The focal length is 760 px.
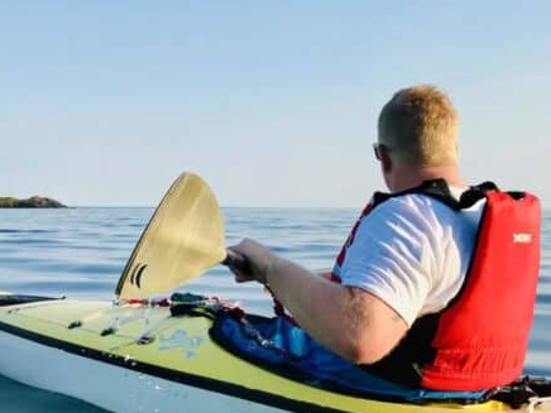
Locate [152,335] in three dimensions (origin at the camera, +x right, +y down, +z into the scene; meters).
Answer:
(-0.68, 0.72, 4.18)

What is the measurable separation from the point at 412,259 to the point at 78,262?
1093 cm

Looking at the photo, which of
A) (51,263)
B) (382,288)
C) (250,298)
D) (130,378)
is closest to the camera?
(382,288)

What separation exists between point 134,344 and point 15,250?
11.7m

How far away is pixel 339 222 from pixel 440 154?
100.0 feet

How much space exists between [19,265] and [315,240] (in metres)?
8.23

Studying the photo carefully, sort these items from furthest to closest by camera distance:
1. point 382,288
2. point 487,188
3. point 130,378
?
1. point 130,378
2. point 487,188
3. point 382,288

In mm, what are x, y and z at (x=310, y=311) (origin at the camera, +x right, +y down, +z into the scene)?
(119, 360, 2603)

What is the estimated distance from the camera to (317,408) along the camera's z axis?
321 centimetres

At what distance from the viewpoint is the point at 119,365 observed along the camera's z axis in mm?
4050

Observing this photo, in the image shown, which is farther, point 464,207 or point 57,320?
point 57,320

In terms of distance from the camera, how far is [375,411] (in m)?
3.06

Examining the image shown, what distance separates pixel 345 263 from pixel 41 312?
2.92 meters

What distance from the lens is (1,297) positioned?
5.48 m

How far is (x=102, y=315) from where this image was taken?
469cm

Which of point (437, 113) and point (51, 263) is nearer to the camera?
point (437, 113)

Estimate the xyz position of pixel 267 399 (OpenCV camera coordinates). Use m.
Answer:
(-0.04, 0.86, 3.38)

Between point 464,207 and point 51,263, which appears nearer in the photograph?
point 464,207

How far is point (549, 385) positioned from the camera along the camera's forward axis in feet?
11.5

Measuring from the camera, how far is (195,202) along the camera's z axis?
11.8ft

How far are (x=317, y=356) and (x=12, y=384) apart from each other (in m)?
2.40

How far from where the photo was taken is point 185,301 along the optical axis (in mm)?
4865

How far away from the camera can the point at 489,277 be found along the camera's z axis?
2761 mm
